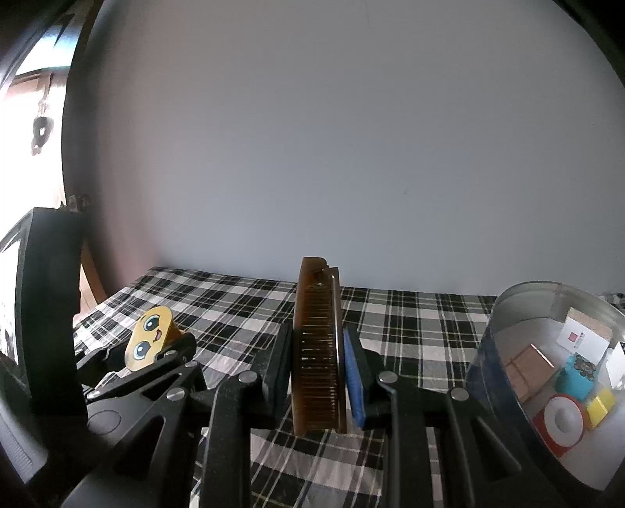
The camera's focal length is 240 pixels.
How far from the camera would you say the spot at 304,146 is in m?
Depth: 0.289 m.

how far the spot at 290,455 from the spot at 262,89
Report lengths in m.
Looks like 0.415 m.

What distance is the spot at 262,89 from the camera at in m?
The spot at 262,89 sits about 0.266 m away.

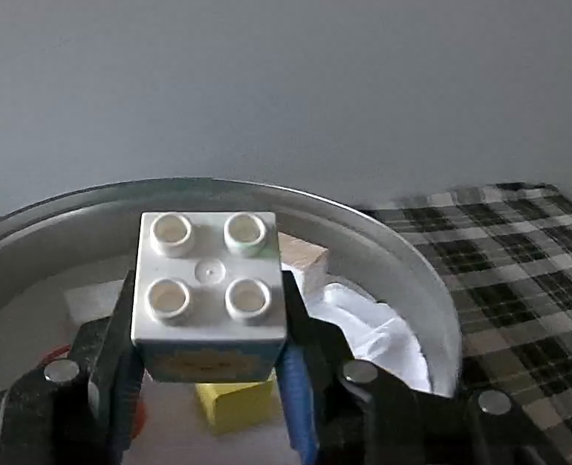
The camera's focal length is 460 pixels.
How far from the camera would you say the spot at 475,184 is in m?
Depth: 0.488 m.

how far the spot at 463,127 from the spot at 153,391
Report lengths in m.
Looks like 0.388 m.

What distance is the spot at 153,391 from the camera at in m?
The spot at 153,391 sits about 0.220 m away.

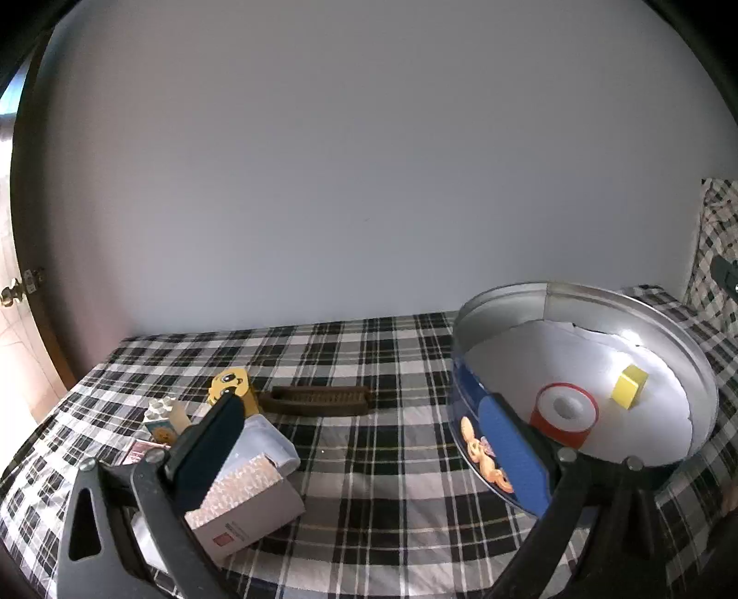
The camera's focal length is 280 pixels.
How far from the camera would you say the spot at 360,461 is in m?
Depth: 0.188 m.

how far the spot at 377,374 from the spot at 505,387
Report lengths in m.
Looks like 0.127 m.

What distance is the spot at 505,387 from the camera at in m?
The spot at 505,387 sits about 0.223 m away.

